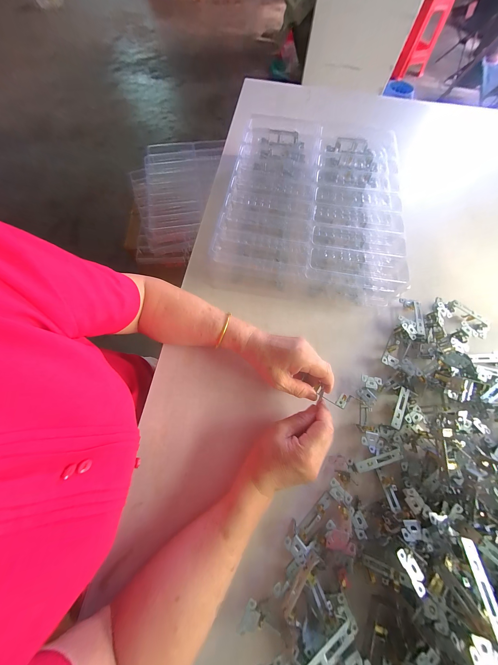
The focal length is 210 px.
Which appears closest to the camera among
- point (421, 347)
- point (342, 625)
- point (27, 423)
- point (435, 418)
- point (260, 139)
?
point (27, 423)

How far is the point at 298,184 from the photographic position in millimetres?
448

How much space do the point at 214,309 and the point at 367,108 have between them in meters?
0.980

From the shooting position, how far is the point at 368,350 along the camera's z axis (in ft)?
1.306

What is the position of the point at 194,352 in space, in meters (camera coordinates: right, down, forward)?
(-0.099, 0.037, 0.384)

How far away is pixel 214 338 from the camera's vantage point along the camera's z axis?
13.25 inches

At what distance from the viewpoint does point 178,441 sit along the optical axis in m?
0.333

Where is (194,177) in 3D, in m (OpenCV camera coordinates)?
(-0.201, -0.567, 0.777)

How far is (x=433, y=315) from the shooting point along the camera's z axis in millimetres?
409

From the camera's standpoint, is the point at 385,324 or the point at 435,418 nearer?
the point at 435,418

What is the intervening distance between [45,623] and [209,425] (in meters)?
0.212

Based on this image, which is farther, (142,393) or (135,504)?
(142,393)

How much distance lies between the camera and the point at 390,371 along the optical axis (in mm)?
376

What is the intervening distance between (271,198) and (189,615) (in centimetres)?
62.4

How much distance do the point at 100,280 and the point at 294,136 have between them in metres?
0.561

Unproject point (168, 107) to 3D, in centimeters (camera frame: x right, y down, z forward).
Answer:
(-74.6, -209.6, 197.2)

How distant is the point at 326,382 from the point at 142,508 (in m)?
0.315

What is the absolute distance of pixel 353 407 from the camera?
1.189 ft

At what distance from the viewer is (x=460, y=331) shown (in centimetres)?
39.4

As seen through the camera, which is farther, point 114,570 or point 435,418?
point 435,418

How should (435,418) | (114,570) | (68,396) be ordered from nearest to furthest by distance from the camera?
(68,396) < (114,570) < (435,418)

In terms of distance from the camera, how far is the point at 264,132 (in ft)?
1.696

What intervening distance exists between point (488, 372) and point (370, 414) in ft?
0.658
